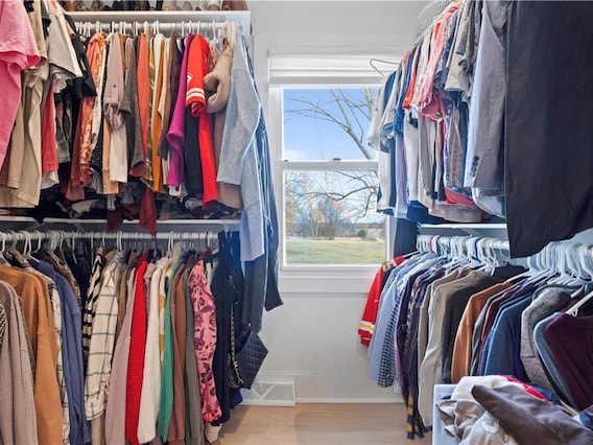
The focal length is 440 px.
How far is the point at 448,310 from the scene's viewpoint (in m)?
1.35

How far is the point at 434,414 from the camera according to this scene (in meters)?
1.09

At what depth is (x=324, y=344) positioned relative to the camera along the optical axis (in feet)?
7.54

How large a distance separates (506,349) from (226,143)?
39.3 inches

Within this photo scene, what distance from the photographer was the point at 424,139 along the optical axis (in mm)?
1501

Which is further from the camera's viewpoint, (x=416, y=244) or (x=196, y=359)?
(x=416, y=244)

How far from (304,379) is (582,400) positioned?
1.53m

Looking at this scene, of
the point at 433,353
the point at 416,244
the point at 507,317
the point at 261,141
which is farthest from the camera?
the point at 416,244

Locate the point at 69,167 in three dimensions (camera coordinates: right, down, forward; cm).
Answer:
(-79, -19, 148)

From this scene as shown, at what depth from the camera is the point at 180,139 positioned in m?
1.42

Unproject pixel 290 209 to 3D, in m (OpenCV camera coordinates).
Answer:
(-0.03, -0.07, 2.43)

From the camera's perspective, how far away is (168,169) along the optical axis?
145 centimetres

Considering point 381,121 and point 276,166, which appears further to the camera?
point 276,166

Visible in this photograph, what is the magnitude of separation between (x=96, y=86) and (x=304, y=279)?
1339 millimetres

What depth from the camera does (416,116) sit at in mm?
1527

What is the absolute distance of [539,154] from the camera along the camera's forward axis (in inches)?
37.0

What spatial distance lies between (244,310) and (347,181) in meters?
1.05

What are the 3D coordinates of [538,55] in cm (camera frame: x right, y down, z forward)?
(52, -36, 95)

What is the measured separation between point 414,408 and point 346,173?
1300 millimetres

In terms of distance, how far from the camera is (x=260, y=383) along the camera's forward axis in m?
2.24

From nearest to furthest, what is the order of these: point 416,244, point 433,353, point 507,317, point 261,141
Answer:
point 507,317, point 433,353, point 261,141, point 416,244

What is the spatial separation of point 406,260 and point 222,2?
55.4 inches

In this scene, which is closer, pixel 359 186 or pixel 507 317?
pixel 507 317
